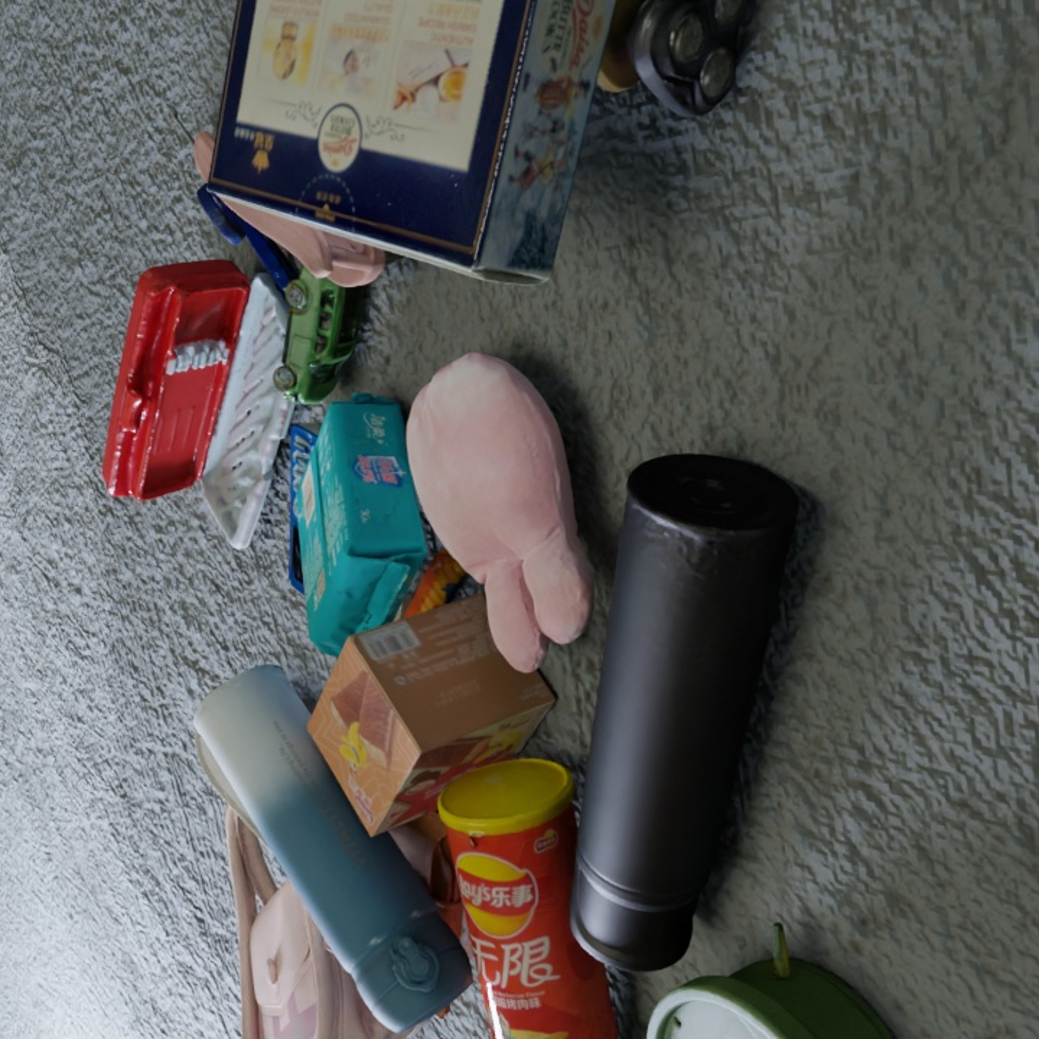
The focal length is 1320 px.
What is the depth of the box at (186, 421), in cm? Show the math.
Opposite edges: (270, 277), (221, 529)
True size parallel to the image plane ≈ 17.2 cm
Size in pixels = sqrt((270 - 221)^2 + (529 - 277)^2) = 257 px
Distance from the camera = focal length * true size / size in pixels = 1320 * 17.2 / 257 = 88.3 cm
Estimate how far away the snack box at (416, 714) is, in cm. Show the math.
Opposite edges: (350, 803), (542, 675)
True size parallel to the image plane ≈ 12.7 cm
Size in pixels = sqrt((542 - 350)^2 + (803 - 675)^2) = 231 px
Distance from the camera = focal length * true size / size in pixels = 1320 * 12.7 / 231 = 72.6 cm
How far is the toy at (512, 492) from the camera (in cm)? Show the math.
Opposite edges: (437, 371), (580, 635)
True size parallel to the image plane ≈ 15.0 cm
Size in pixels = sqrt((580 - 437)^2 + (635 - 371)^2) = 300 px
Distance from the camera = focal length * true size / size in pixels = 1320 * 15.0 / 300 = 66.0 cm
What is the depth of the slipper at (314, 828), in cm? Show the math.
Opposite edges: (219, 686), (386, 934)
True size parallel to the image plane ≈ 20.0 cm
Size in pixels = sqrt((386 - 219)^2 + (934 - 686)^2) = 299 px
Distance from the camera = focal length * true size / size in pixels = 1320 * 20.0 / 299 = 88.3 cm
